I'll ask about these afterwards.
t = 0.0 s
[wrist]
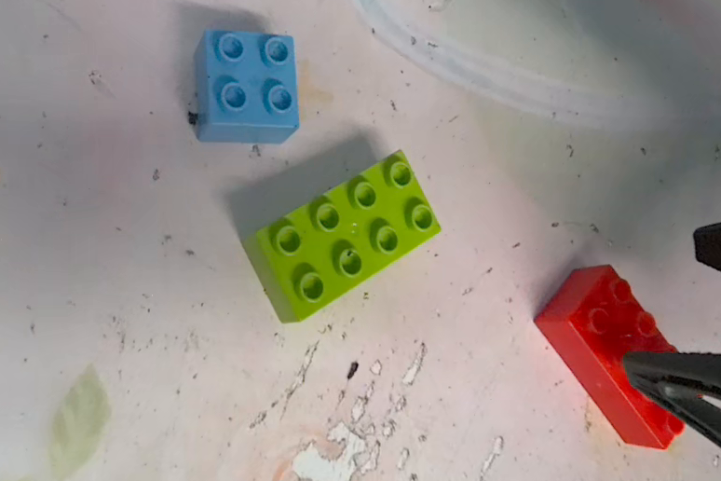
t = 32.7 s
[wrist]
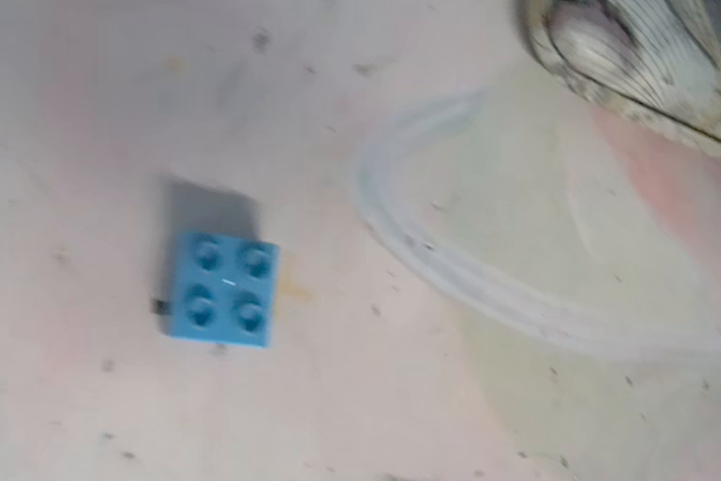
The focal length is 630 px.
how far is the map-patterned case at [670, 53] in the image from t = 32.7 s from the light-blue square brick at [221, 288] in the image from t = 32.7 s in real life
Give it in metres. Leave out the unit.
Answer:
0.205
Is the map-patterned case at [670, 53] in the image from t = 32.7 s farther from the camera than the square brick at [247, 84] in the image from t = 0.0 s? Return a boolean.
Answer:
True
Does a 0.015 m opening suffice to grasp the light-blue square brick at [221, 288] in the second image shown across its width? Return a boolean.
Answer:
False
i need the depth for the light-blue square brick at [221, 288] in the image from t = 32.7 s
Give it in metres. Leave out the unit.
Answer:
0.202
